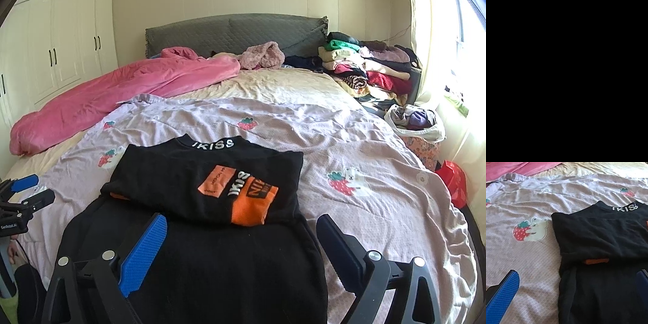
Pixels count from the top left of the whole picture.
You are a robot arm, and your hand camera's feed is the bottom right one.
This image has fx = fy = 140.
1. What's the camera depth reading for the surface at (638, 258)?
244mm
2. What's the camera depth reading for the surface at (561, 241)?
298mm
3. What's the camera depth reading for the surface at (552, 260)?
278mm
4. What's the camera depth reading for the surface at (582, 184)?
501mm
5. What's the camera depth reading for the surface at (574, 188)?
498mm
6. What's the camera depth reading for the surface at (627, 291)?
205mm
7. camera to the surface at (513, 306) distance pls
198mm
